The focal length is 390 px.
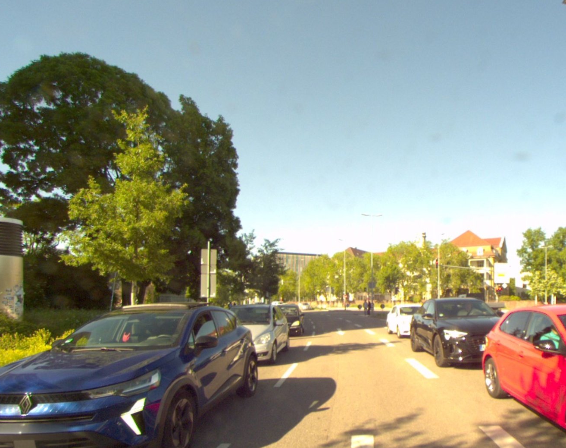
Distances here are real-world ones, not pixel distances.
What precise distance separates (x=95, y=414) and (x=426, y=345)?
7.91 metres

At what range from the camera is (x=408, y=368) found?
8744 mm

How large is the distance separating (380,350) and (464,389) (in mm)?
6198

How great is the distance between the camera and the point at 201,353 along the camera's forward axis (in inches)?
184

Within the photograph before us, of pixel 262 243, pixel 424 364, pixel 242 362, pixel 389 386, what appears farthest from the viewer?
pixel 262 243

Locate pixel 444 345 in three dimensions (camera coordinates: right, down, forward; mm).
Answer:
(3558, 2621, 7887)

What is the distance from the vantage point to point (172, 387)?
404cm

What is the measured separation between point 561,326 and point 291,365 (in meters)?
7.62

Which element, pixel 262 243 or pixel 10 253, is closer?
pixel 10 253

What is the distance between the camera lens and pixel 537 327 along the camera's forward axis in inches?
166

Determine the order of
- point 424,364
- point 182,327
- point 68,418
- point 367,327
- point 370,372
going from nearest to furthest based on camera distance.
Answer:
point 68,418, point 182,327, point 370,372, point 424,364, point 367,327

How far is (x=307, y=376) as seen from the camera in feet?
28.4

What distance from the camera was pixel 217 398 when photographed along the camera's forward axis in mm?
5014

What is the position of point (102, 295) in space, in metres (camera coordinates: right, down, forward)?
(-17.43, 7.52, 42.62)

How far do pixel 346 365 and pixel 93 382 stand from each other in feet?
24.0

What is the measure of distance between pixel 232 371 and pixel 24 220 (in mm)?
33963

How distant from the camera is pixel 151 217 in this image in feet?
33.1

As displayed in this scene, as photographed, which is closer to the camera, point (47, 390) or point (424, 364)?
point (47, 390)

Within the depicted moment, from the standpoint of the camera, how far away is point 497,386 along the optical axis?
480 cm

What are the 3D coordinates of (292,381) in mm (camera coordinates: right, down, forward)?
(186, 3397, 8195)

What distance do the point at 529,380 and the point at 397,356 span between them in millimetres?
7541

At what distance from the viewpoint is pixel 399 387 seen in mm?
6816
